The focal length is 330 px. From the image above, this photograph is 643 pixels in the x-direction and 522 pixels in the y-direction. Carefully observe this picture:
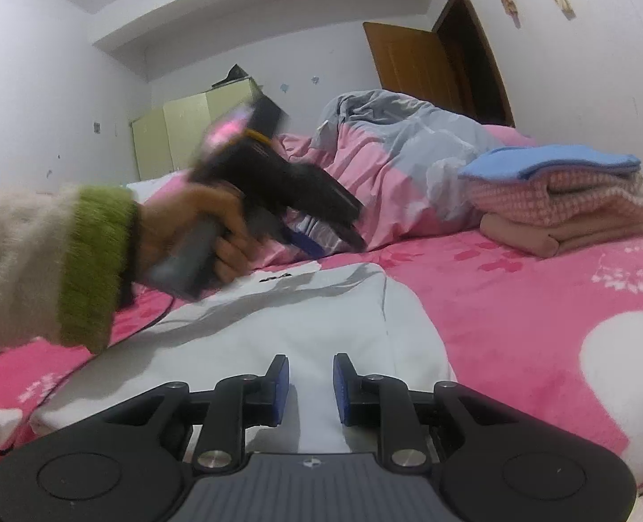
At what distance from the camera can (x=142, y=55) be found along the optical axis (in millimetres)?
2488

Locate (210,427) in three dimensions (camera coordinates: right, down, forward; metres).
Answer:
(-0.025, 0.037, 0.064)

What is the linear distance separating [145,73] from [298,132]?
1680 mm

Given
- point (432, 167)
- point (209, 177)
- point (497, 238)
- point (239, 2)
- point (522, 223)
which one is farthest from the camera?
point (239, 2)

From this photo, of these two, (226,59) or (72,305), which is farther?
(226,59)

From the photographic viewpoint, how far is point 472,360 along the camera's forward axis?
17.3 cm

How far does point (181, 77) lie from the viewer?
2.578 m

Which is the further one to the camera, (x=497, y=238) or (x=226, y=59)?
(x=226, y=59)

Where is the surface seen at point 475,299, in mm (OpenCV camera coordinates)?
(136, 32, 272)

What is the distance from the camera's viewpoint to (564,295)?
0.218 m

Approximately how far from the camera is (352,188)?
665mm

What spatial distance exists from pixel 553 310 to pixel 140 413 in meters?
0.257

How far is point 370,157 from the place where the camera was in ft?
2.378

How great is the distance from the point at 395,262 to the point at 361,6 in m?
3.034

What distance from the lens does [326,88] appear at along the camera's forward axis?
2.579m

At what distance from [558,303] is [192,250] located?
276 millimetres

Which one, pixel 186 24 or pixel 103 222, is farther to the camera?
pixel 186 24

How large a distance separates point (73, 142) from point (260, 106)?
2132 mm

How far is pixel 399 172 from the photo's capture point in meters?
0.676

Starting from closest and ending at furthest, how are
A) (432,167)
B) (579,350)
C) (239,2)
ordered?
(579,350), (432,167), (239,2)

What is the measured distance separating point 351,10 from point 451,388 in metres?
3.319

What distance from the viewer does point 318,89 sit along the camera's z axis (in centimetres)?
258.6

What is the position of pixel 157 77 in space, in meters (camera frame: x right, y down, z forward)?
(-1.547, -1.806, 2.577)
